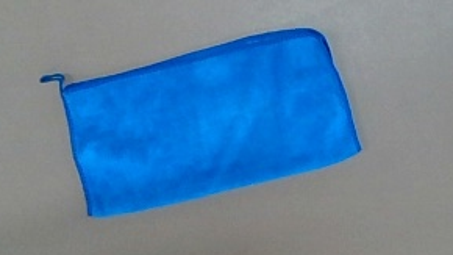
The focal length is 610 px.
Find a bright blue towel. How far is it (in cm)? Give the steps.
Pixel: (249, 111)
Edge pixels: (73, 147), (345, 90)
Span in the image = sqrt((345 - 73)^2 + (147 - 90)^2) = 278 px
Real span: about 29.6 cm
Distance = focal length * real span / span in the image = 610 * 29.6 / 278 = 64.9 cm
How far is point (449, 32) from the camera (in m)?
0.640
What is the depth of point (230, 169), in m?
0.646
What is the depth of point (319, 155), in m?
0.645
